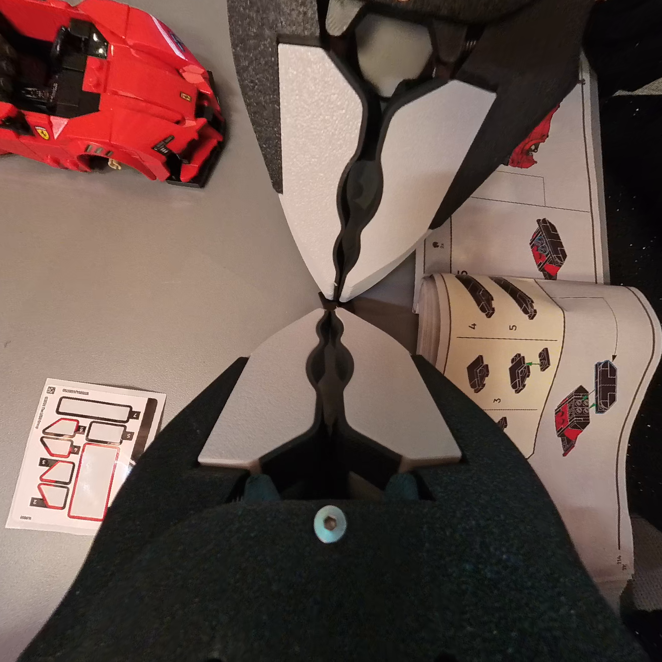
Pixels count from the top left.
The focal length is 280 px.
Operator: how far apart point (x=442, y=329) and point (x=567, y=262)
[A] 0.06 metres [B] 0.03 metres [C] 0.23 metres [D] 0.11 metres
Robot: [D]
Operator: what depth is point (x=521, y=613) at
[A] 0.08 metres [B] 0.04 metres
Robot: [B]
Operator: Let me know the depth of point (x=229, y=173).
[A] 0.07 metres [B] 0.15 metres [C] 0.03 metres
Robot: [B]
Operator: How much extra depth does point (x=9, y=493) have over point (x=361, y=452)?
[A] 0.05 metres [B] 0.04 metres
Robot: [A]
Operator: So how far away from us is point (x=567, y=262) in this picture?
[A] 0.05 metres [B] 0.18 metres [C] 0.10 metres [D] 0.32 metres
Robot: [B]
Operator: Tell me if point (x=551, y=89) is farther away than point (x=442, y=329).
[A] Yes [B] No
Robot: [B]
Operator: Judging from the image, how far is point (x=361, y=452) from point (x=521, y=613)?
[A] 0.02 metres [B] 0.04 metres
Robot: [B]
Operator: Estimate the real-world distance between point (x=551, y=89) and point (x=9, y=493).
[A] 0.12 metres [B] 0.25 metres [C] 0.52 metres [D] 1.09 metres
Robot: [B]
